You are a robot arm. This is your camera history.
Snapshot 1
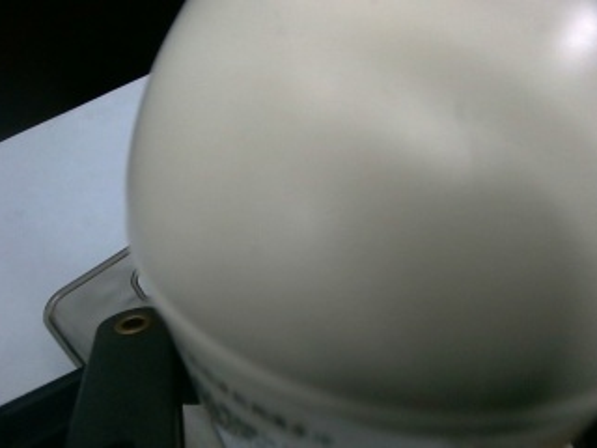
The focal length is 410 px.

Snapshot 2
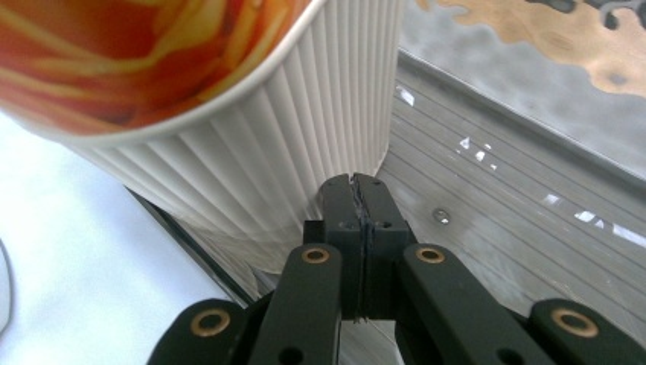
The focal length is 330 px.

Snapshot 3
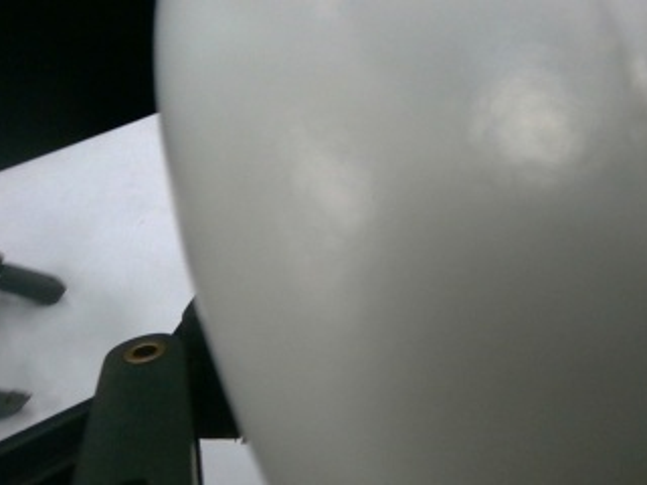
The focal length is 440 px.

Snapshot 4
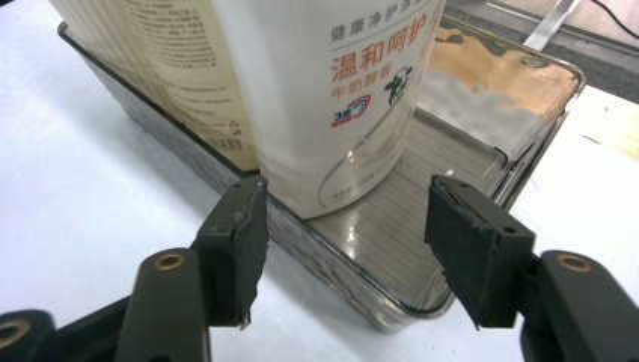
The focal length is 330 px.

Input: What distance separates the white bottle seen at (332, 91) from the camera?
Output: Looking through the camera, the white bottle seen at (332, 91) is about 121 mm away.
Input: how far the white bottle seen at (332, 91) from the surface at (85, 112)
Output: The real-world distance between the white bottle seen at (332, 91) and the surface at (85, 112) is approximately 245 mm.
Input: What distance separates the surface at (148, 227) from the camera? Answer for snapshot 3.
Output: The surface at (148, 227) lies at roughly 395 mm from the camera.
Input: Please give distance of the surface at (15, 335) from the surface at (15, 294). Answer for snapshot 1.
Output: The surface at (15, 294) lies at a distance from the surface at (15, 335) of about 29 mm.
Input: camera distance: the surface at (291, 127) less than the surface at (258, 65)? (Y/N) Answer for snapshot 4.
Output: N
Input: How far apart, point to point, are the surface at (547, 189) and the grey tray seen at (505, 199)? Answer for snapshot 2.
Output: The vector from the surface at (547, 189) to the grey tray seen at (505, 199) has a length of 21 mm.
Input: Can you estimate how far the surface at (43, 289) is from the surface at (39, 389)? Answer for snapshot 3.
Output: The surface at (39, 389) and the surface at (43, 289) sit about 70 mm from each other.
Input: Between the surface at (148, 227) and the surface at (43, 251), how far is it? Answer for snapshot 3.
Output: The real-world distance between the surface at (43, 251) and the surface at (148, 227) is approximately 84 mm.
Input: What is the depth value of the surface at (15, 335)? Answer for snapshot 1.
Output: The camera is separated from the surface at (15, 335) by 239 mm.
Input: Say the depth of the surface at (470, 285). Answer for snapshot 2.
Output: The surface at (470, 285) lies at roughly 61 mm from the camera.
